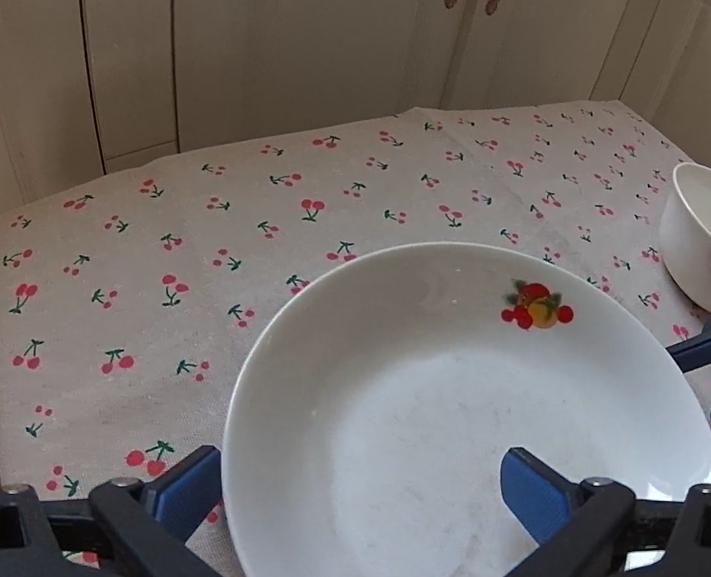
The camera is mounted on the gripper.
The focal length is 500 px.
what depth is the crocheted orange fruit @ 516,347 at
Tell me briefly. The camera can't see the crocheted orange fruit from here.
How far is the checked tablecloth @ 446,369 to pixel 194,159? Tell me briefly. I'd need a view that shows the checked tablecloth, and this one doesn't.
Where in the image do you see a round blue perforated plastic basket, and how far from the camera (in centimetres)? No round blue perforated plastic basket in view, so I can't say.
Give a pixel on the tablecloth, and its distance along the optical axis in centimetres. 235,233, 23.8cm
